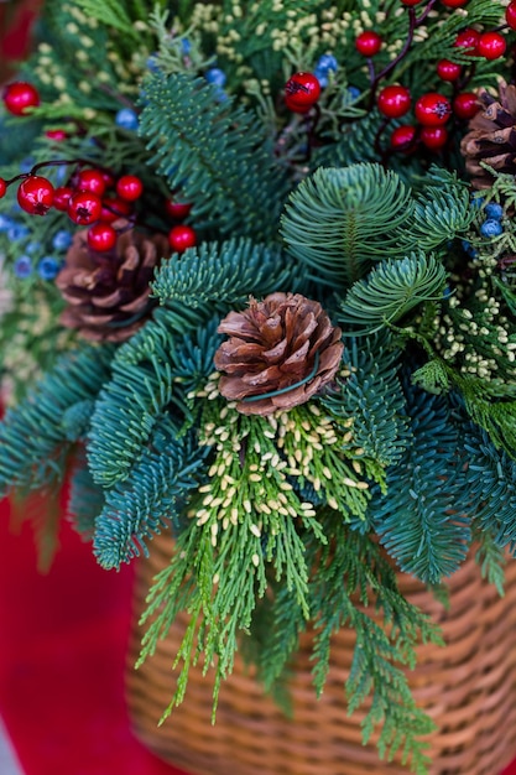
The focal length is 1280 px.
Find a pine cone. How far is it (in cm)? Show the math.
Position in the image: (277, 353)
Endpoints: (220, 390), (328, 318)
Apparent size = √((328 − 220)² + (390 − 318)²) = 130 px
Actual size ≈ 6.3 cm
Depth = focal length × actual size / apparent size = 1280 × 6.3 / 130 = 62.0 cm
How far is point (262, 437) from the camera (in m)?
0.641
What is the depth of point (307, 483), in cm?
64.6
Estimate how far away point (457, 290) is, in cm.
65.7
